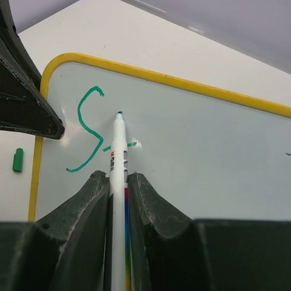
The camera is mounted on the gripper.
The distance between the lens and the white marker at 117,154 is 5.8 inches.
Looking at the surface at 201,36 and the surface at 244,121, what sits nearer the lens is the surface at 244,121.
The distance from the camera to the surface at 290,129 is 6.7 inches.
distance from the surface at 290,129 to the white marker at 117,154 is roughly 4.3 inches
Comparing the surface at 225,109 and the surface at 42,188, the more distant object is the surface at 42,188.
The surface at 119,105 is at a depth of 7.2 inches.
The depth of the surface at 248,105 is 6.6 inches.
